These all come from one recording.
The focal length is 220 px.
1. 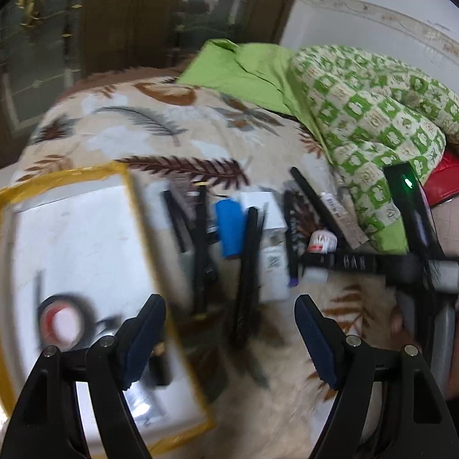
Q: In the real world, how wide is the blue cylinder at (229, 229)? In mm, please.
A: 31
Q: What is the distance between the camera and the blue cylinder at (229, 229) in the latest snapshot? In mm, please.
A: 233
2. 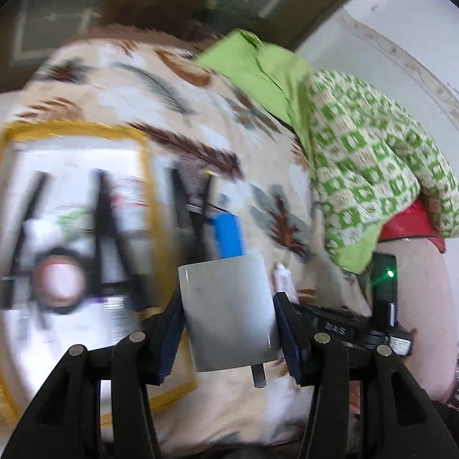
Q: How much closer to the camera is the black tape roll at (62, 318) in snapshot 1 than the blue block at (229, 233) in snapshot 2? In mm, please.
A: 113
